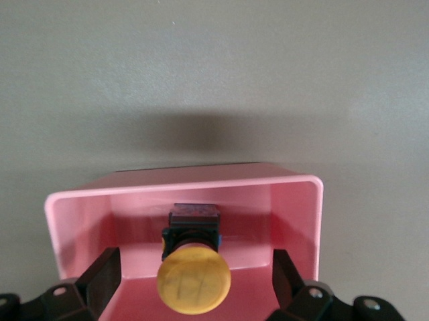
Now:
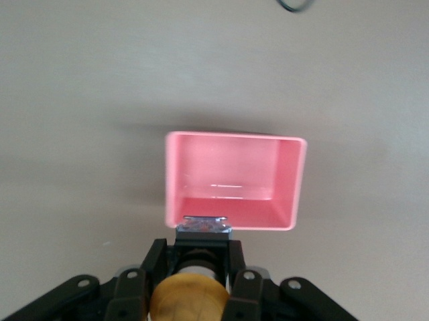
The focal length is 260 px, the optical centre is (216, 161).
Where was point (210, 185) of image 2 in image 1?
hidden
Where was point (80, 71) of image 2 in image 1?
out of view
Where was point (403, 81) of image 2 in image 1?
out of view
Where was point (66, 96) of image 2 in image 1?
out of view
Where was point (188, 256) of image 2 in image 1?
on the gripper
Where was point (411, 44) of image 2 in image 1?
out of view
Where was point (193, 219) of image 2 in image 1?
moved
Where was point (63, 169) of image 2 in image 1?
out of view
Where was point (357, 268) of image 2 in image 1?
out of view
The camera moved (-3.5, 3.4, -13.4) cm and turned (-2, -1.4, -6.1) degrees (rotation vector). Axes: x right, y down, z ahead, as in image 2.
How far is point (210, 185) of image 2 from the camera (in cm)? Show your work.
Match in image 1: hidden, so can't triangulate
Depth: about 35.1 cm
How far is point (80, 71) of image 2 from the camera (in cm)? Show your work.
Match in image 1: out of view, so can't triangulate
Depth: about 31.1 cm
